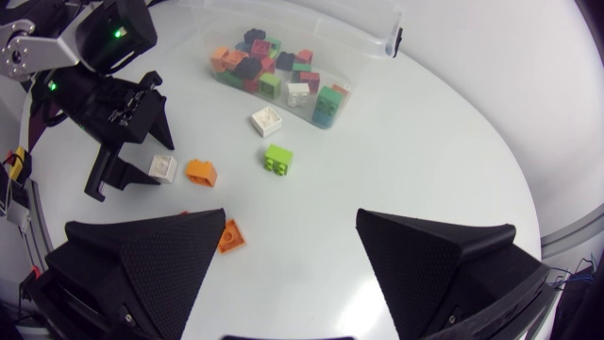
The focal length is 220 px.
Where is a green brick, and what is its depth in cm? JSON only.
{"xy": [277, 156], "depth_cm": 26.2}
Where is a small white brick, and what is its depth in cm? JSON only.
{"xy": [267, 122], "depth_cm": 29.8}
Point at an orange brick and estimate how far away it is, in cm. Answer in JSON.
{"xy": [231, 240], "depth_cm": 21.8}
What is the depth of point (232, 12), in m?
0.189
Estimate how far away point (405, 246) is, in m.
0.062
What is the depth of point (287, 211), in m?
0.264
